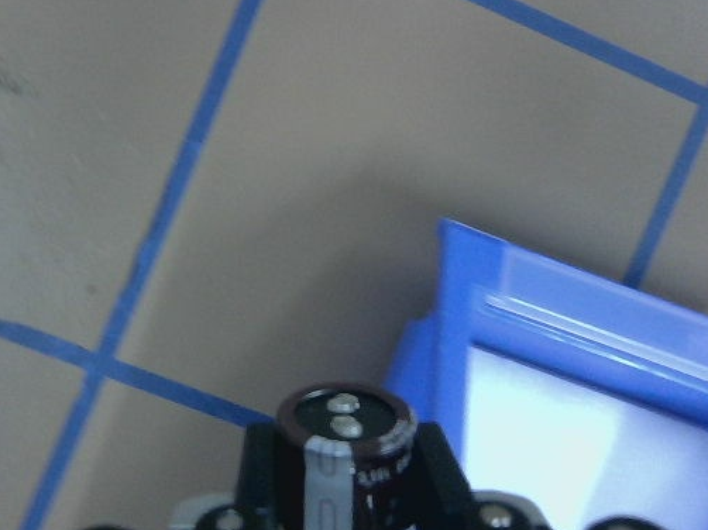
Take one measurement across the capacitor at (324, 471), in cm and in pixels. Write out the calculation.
True size ≈ 2.6 cm
Opposite edges: (277, 471), (408, 471)
Size in the image = 408 - 277 = 131 px
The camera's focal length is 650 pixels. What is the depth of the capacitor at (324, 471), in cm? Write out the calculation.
Depth = focal length × true size / size in the image = 650 × 2.6 / 131 = 12.9 cm
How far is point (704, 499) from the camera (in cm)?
34.5
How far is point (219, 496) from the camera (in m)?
0.117
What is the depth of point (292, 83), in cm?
32.2
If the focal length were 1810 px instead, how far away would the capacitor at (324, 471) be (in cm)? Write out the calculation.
Depth = focal length × true size / size in the image = 1810 × 2.6 / 131 = 35.9 cm
